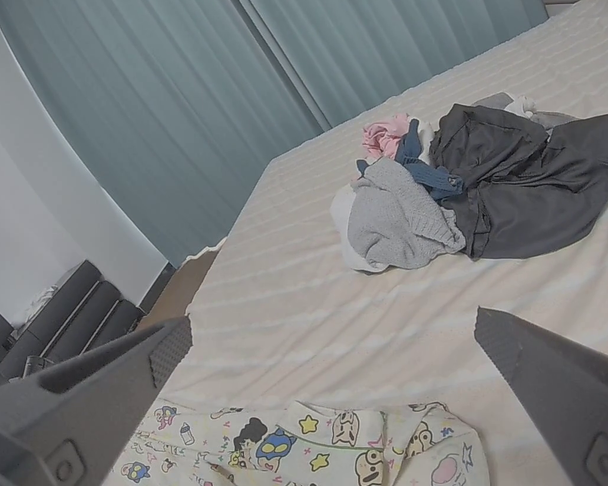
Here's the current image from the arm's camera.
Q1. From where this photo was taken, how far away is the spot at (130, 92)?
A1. 60.7 inches.

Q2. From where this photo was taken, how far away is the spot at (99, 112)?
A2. 64.4 inches.

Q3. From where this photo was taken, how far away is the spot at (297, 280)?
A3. 24.6 inches.

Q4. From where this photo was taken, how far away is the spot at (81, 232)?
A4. 71.2 inches.

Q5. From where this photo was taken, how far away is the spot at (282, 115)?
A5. 60.9 inches.

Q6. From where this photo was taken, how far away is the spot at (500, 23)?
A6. 41.5 inches.

